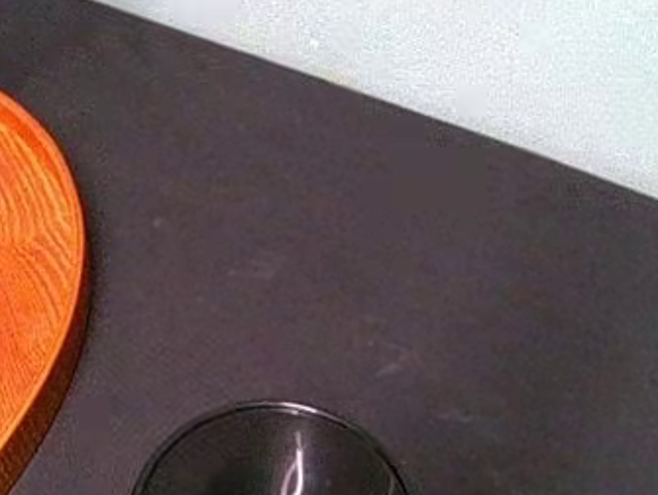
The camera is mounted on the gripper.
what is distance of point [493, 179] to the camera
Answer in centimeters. around 35.6 centimeters
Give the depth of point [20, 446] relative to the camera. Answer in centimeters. around 22.6 centimeters
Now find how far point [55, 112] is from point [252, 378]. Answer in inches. around 7.5 inches
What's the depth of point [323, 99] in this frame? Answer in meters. around 0.397 meters
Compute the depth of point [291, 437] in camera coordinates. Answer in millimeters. around 190 millimeters
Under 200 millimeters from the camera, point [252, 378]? no
